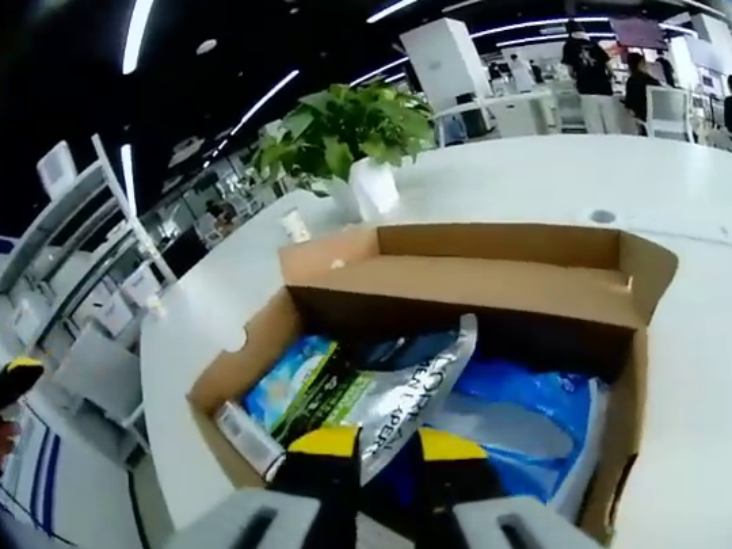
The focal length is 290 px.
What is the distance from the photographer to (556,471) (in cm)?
7.8

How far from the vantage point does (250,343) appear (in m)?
0.250

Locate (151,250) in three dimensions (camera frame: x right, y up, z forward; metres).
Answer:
(-1.487, 0.195, 1.560)

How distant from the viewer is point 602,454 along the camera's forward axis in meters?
0.070

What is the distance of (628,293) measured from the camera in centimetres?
12.0

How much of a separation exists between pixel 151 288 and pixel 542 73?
7.187 m

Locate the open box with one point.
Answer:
[481,259]

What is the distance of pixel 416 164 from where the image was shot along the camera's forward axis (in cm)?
90.1

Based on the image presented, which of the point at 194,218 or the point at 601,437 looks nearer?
the point at 601,437

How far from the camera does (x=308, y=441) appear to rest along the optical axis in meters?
0.089

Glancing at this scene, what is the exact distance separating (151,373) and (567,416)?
74.9cm

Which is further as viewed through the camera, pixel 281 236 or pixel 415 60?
pixel 415 60

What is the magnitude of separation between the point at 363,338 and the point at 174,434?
13.32 inches

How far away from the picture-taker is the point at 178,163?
5086mm

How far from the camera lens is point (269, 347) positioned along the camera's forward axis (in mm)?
264

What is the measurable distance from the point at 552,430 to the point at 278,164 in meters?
0.594

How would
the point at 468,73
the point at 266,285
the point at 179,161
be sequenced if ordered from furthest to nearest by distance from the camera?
the point at 179,161 > the point at 468,73 > the point at 266,285

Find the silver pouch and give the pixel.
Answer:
(400, 392)

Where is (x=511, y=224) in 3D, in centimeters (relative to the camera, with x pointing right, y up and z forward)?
(14.4, 5.2, 25.6)
